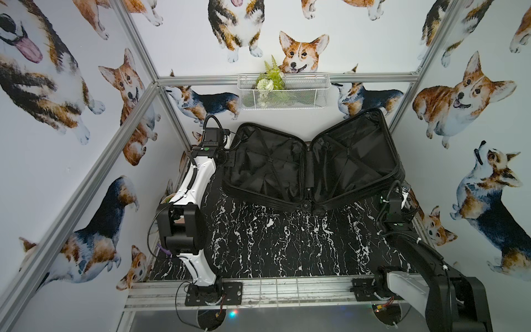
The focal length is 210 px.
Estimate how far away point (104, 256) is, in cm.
64.8
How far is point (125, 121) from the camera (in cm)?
74.3
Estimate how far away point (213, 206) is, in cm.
98.8
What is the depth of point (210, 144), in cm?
69.7
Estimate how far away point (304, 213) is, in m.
0.961
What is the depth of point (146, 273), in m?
0.847
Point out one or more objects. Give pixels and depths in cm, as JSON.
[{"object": "white wire mesh basket", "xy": [254, 95], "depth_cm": 87.6}]
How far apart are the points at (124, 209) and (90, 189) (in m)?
0.195
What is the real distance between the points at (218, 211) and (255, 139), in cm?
41.9
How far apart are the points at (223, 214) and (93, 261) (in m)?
0.461
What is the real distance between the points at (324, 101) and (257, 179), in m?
0.488
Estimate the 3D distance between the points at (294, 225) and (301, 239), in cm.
6.7
